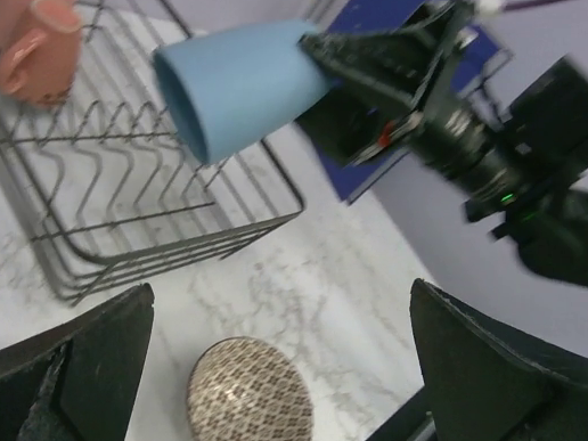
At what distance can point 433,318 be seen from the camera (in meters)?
0.126

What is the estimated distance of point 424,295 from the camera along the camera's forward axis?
13.5cm

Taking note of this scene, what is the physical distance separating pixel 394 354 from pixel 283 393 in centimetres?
24.3

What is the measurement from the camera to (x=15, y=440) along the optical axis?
72 mm

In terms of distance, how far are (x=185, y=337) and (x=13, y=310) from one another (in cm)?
14.6

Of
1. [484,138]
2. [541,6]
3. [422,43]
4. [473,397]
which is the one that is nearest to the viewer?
[473,397]

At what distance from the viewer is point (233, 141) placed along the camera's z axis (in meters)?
0.266

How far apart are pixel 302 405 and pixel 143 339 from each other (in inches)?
11.06

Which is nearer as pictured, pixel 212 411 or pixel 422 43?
pixel 422 43

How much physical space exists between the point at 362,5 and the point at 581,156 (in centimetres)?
51.3

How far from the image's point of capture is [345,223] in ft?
2.325

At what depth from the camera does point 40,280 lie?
1.216 ft

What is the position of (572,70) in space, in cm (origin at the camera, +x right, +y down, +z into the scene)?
(19.0, -10.2, 30.9)

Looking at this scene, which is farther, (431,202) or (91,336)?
(431,202)

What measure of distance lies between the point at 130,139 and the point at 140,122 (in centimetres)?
4.0

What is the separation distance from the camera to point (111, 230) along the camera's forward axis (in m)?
0.443

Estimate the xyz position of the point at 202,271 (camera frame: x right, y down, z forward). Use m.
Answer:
(-0.099, 0.056, 0.480)

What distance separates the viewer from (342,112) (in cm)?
34.1

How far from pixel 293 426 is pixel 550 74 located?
33.5 centimetres

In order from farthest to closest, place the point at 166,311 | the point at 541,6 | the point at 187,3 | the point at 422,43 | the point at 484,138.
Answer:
1. the point at 187,3
2. the point at 541,6
3. the point at 166,311
4. the point at 484,138
5. the point at 422,43

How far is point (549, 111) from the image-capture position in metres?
0.318

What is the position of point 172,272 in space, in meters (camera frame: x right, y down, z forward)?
(-0.125, 0.054, 0.457)

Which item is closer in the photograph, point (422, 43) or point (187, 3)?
point (422, 43)
